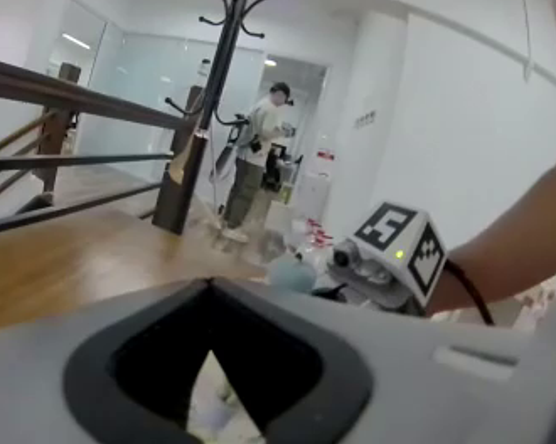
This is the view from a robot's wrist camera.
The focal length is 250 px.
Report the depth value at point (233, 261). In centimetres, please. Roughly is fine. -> Its depth is about 58 centimetres.
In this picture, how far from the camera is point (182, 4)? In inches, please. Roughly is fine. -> 104 inches from the camera.
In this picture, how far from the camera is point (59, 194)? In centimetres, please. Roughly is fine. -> Approximately 191 centimetres.
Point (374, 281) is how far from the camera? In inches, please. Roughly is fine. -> About 10 inches.
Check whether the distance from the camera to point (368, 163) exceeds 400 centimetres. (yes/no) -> No
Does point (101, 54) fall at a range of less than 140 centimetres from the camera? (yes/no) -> No
